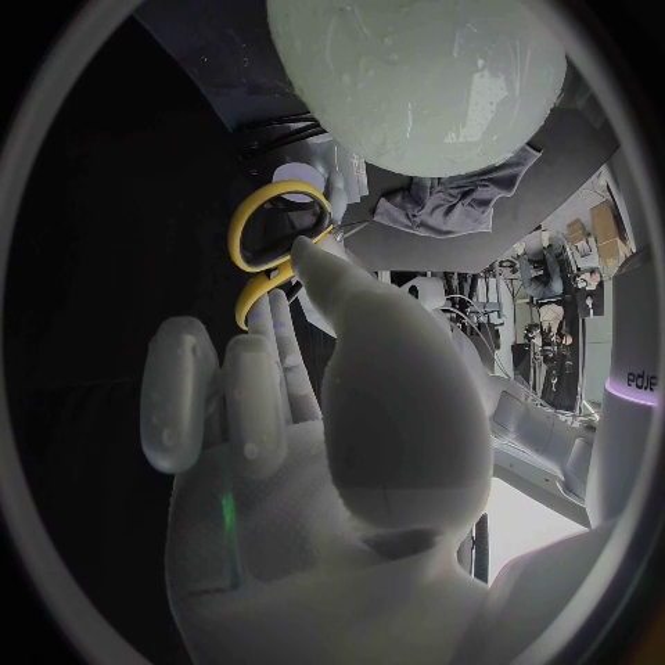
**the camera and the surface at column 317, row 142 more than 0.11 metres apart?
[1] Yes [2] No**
[1] Yes

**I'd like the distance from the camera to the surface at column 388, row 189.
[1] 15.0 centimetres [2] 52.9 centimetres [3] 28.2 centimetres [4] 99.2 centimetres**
[3] 28.2 centimetres

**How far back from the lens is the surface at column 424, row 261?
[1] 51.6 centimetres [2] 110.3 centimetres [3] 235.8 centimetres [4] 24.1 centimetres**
[1] 51.6 centimetres

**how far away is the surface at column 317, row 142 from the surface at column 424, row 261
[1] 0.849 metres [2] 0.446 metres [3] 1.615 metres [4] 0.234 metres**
[2] 0.446 metres

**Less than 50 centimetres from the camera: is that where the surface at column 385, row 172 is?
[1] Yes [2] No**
[1] Yes

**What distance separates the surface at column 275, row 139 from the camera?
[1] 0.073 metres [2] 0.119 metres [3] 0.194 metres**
[3] 0.194 metres

